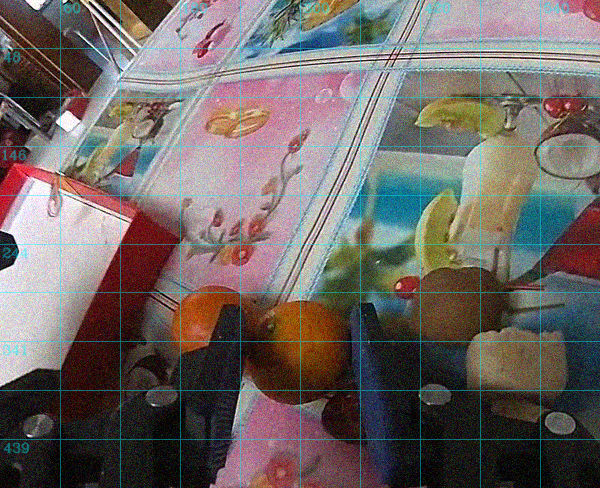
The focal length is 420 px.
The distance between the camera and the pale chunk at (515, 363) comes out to 3 inches.
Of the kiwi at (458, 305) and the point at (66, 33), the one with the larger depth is the point at (66, 33).
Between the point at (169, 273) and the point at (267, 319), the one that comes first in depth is the point at (267, 319).
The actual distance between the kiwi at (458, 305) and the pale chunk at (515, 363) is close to 1 inch.
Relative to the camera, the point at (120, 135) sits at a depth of 12 inches.
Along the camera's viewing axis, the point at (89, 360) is 7 inches out.
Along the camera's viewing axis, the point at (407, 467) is 3 inches out.
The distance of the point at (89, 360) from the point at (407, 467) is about 7 inches.
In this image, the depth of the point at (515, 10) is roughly 6 inches.
